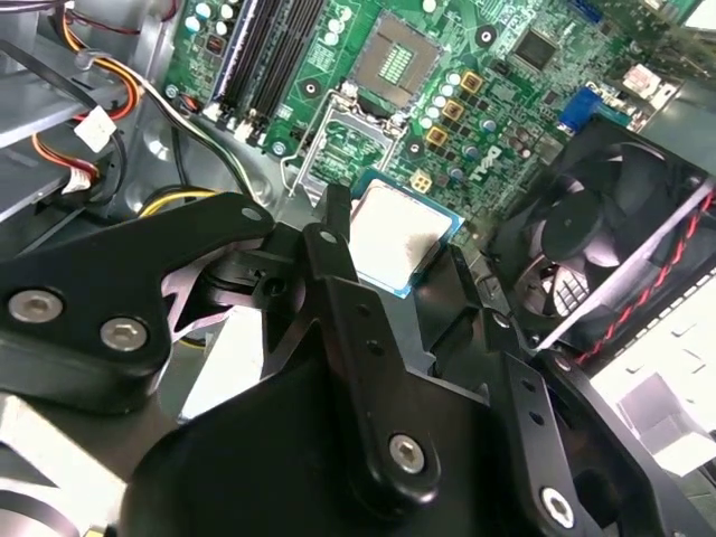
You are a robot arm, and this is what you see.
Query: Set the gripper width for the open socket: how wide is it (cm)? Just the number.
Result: 4
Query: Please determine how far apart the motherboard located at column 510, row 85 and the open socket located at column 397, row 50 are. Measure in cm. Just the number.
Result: 7
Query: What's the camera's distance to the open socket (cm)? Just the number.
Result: 26
